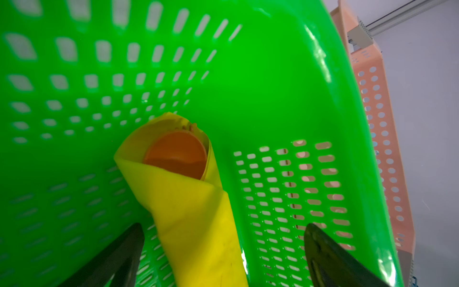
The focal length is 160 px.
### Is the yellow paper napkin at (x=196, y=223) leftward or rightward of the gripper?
The lateral correction needed for the yellow paper napkin at (x=196, y=223) is to the left.

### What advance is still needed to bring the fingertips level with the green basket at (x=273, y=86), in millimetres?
The forward offset of the green basket at (x=273, y=86) from the gripper's fingertips along the tool axis is 29 millimetres.

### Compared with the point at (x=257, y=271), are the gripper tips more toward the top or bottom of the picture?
The gripper tips are closer to the top edge than the point at (x=257, y=271).

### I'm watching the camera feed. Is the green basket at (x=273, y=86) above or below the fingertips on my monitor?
The green basket at (x=273, y=86) appears above the fingertips in the shot.

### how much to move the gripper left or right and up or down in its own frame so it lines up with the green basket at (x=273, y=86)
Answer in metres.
The alignment correction needed for the green basket at (x=273, y=86) in the tool frame is 0.027 metres to the right and 0.073 metres up.

